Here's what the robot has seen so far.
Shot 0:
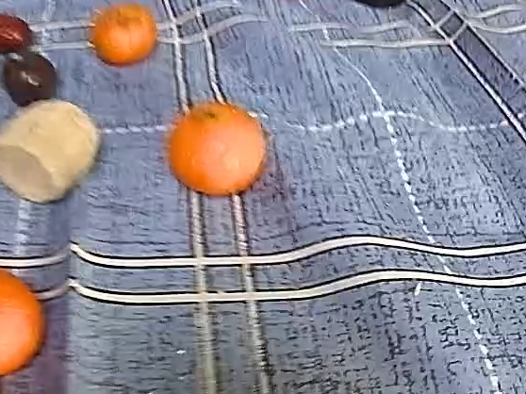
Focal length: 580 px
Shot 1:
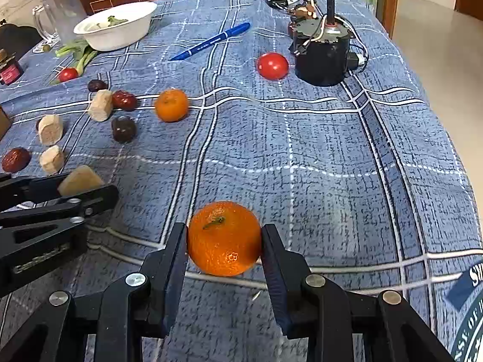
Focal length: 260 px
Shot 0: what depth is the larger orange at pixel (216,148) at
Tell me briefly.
The larger orange at pixel (216,148) sits 203 mm from the camera.
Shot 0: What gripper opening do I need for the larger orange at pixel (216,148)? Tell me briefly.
The true width of the larger orange at pixel (216,148) is 37 mm.
